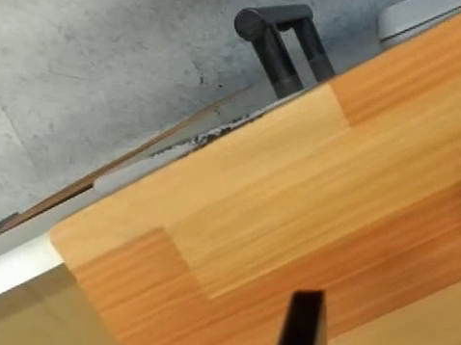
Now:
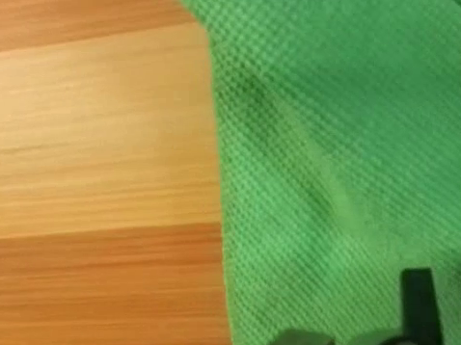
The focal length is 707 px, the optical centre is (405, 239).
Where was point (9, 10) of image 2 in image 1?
[394, 279]
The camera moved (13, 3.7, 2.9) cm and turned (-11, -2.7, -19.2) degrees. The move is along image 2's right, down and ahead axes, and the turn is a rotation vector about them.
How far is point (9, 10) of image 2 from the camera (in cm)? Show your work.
Same point in image 1: (394, 279)
Lens distortion: small
Corrected for the turn = (394, 279) rotated by (11, 2.7, 19.2) degrees = (437, 145)
Disparity in x = 437 - 9 = 428 px
Pixels from centre = 437 - 405 = 32 px
Depth = (focal length * move right - pixels from centre * move ahead) / disparity = (707 * 13 - 32 * 2.9) / 428 = (9191 - 92.8) / 428 = 9098.2 / 428 = 21.3 cm
